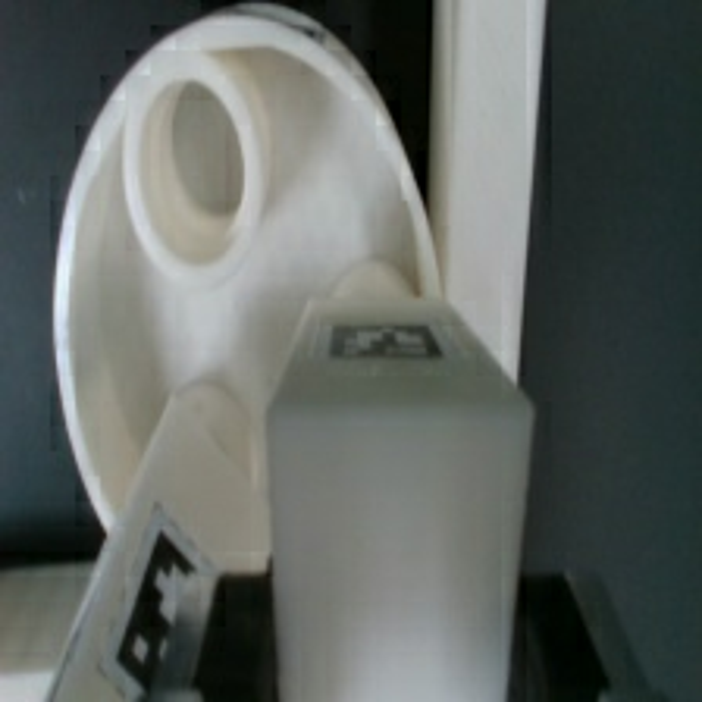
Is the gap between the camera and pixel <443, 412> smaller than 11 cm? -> yes
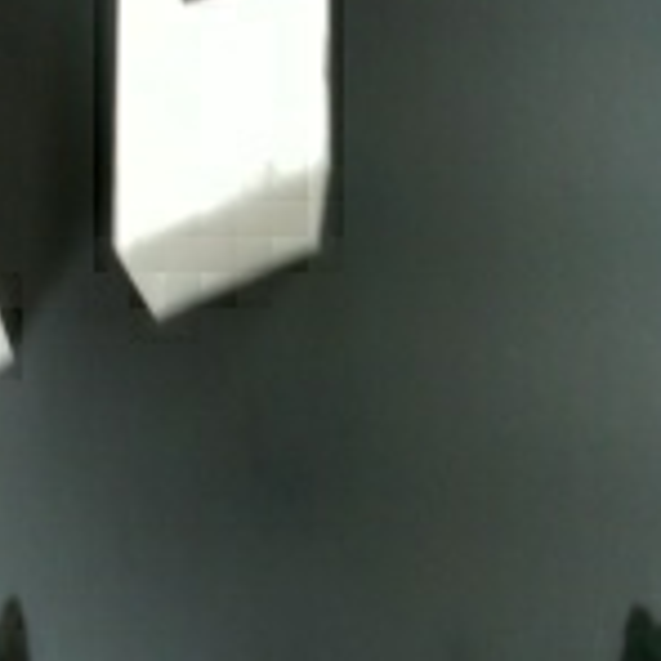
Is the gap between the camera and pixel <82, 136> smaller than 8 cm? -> no
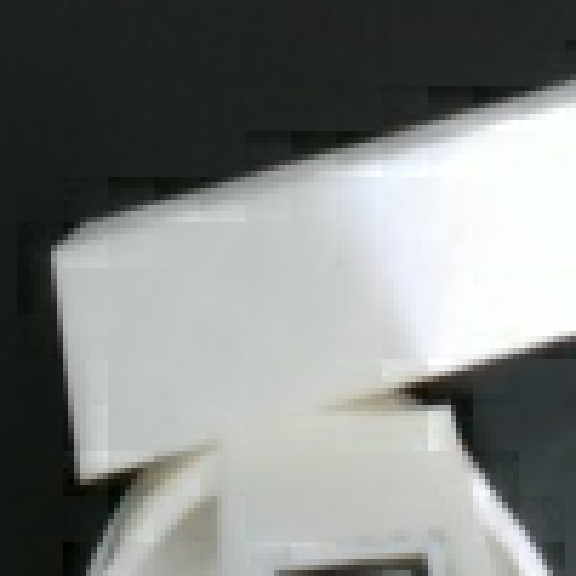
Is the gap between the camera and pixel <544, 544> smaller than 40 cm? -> yes
